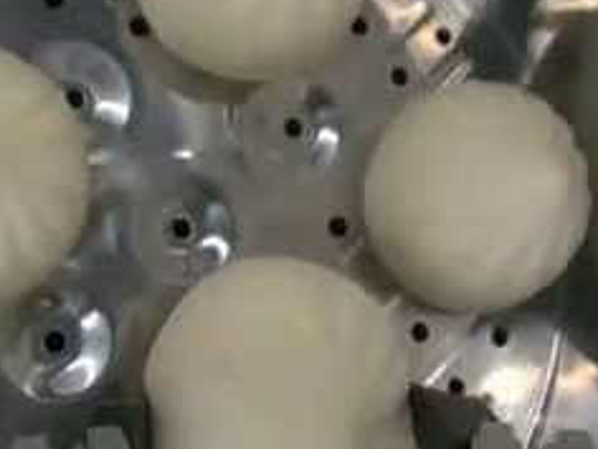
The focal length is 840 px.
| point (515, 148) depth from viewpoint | 25.7 centimeters. |
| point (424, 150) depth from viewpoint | 27.0 centimeters. |
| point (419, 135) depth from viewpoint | 27.2 centimeters. |
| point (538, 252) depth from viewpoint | 26.3 centimeters. |
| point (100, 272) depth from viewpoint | 25.2 centimeters. |
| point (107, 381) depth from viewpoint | 24.8 centimeters. |
